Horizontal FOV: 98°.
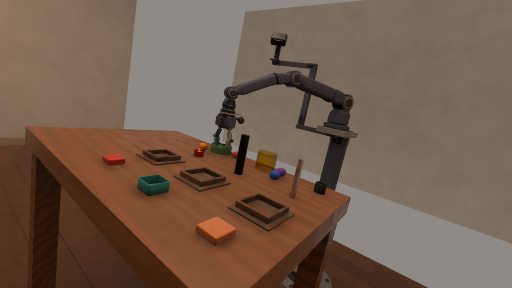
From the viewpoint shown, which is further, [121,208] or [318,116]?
[318,116]

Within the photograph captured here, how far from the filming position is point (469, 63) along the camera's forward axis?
2955 millimetres

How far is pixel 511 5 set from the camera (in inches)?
107.41

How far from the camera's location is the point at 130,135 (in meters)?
0.94

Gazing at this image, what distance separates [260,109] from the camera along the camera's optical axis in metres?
4.91

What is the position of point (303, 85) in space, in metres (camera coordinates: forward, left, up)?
(1.001, -0.213, 0.262)

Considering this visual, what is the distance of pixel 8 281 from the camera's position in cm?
104.8

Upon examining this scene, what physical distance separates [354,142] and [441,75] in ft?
4.83

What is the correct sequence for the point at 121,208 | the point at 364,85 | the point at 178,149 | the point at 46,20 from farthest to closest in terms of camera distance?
the point at 364,85 → the point at 46,20 → the point at 178,149 → the point at 121,208

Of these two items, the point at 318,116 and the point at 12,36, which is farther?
the point at 318,116

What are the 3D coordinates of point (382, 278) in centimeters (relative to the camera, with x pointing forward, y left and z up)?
(161.5, -91.3, -97.1)

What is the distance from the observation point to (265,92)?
4.83 metres

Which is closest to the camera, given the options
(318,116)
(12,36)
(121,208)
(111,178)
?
(121,208)

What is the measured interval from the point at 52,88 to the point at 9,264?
8.162 feet

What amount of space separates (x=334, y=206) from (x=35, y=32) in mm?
3669

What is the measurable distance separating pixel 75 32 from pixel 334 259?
3868 mm

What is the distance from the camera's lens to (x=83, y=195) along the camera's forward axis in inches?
18.20

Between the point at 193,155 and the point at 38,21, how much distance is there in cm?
319.5

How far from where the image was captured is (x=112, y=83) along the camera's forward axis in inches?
130.46

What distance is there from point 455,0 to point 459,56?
2.503 ft

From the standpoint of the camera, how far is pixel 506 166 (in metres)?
2.78

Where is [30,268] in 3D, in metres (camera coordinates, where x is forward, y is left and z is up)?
(0.843, 0.850, -0.469)

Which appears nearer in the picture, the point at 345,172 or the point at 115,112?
the point at 115,112
